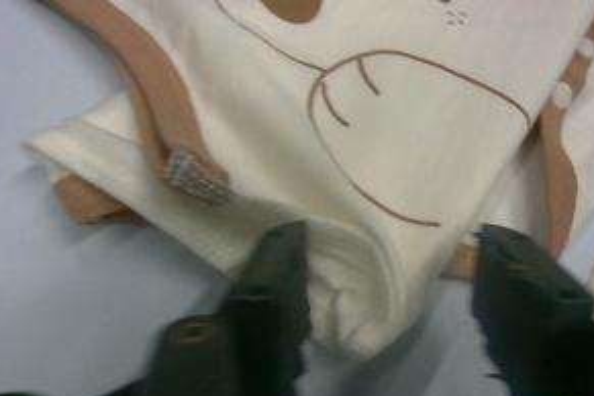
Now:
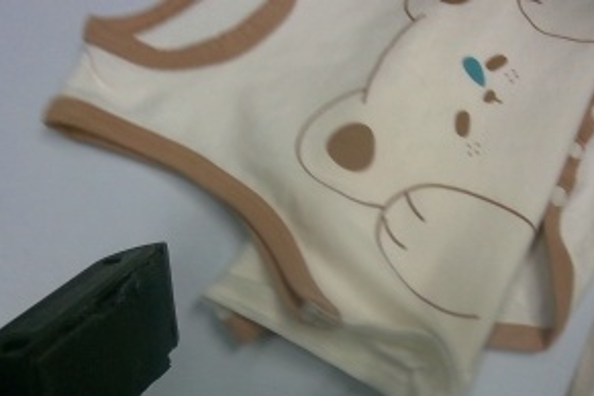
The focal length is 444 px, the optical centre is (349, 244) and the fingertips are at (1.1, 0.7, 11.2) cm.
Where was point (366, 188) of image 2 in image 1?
[303, 43]
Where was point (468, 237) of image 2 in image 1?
[438, 123]
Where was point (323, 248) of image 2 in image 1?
[227, 104]
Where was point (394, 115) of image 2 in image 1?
out of view
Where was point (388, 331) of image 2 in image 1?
[303, 219]
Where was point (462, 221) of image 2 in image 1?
[431, 100]
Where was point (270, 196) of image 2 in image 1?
[161, 31]
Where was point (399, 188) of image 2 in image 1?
[349, 51]
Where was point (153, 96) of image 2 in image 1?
out of view
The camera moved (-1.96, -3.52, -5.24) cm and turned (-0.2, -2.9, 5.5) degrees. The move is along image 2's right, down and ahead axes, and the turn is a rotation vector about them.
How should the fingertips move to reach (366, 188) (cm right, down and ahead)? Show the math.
Match in image 1: (303, 43)
Lens distortion: small
Without the rotation = (303, 43) rotated by (0.2, 2.9, -5.5) degrees = (306, 46)
Disparity in y = 46 - 188 = -142 px
Pixels from centre = 46 - 244 = -198 px
Depth = (focal length × move down - pixels from centre × move ahead) / disparity = (444 × (-3.52) - (-198) × (-5.24)) / (-142) = (-1562.88 - 1037.52) / (-142) = -2600.4 / (-142) = 18.3 cm
Right of the camera = (x - centre x) × depth / focal length = (366 - 349) × 18.3 / 444 = 0.7 cm
Down from the camera = (y - centre y) × depth / focal length = (188 - 244) × 18.3 / 444 = -2.3 cm
From the fingertips = (right, down, depth) - fingertips = (0.7, -2.3, 18.3) - (1.1, 0.7, 11.2) = (-0.4, -3.0, 7.1) cm
If I closed now, would that point be between the fingertips? no
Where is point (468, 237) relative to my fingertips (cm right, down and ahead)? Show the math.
Match in image 1: (438, 123)
Lens distortion: small
Without the rotation = (438, 123) rotated by (0.2, 2.9, -5.5) degrees = (449, 111)
Disparity in y = 111 - 237 = -126 px
Pixels from centre = 111 - 244 = -133 px
Depth = (focal length × move down - pixels from centre × move ahead) / disparity = (444 × (-3.52) - (-133) × (-5.24)) / (-126) = (-1562.88 - 696.92) / (-126) = -2259.8 / (-126) = 17.9 cm
Right of the camera = (x - centre x) × depth / focal length = (468 - 349) × 17.9 / 444 = 4.8 cm
Down from the camera = (y - centre y) × depth / focal length = (237 - 244) × 17.9 / 444 = -0.3 cm
From the fingertips = (right, down, depth) - fingertips = (4.8, -0.3, 17.9) - (1.1, 0.7, 11.2) = (3.7, -1.0, 6.7) cm
If I closed now, would that point be between the fingertips? no
